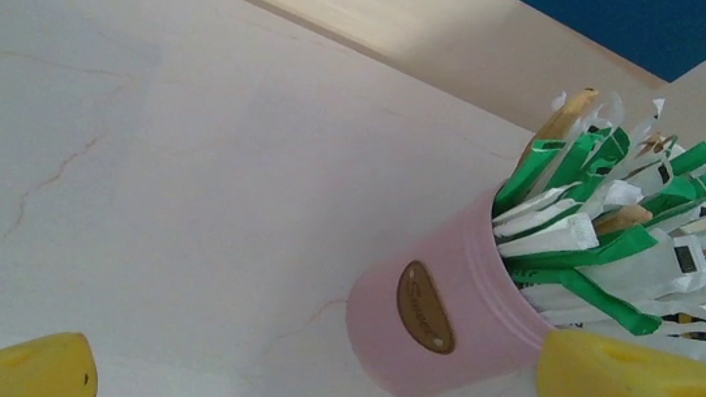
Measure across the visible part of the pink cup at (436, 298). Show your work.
True size: about 8.8 cm
Edge pixels: (415, 247), (470, 381)
Size in pixels = sqrt((470 - 415)^2 + (381 - 247)^2) = 145 px
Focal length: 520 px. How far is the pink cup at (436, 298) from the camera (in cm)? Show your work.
Distance = focal length * true size / size in pixels = 520 * 8.8 / 145 = 31.6 cm
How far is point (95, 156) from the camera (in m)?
0.362
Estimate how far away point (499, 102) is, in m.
0.636
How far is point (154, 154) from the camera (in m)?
0.384
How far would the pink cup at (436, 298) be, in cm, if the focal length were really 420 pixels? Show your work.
Distance = focal length * true size / size in pixels = 420 * 8.8 / 145 = 25.5 cm
